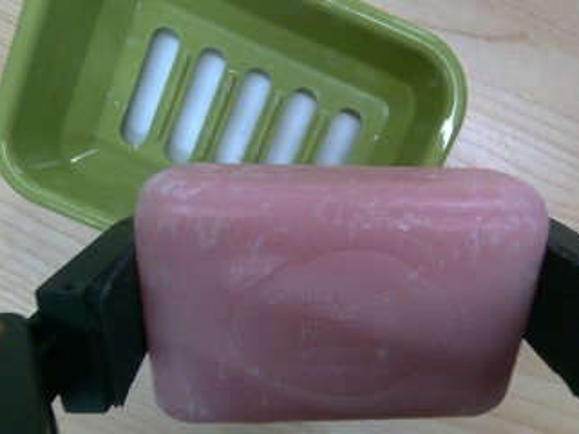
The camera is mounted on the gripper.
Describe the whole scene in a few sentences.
A black gripper holds a pink bar of soap with a worn, stamped oval on its face. Behind it, a glossy green soap dish with a row of slots sits on a light wood-grain surface.
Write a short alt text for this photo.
A pink soap bar held between black gripper fingers near a green slotted soap dish.
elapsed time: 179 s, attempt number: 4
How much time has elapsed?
The elapsed time is 179 s.
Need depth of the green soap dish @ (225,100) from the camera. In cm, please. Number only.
13.9
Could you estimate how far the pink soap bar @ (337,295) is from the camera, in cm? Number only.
6.6
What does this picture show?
It shows a gripper holding a bar of pink soap in front of a green soap dish on a wood-grain surface.
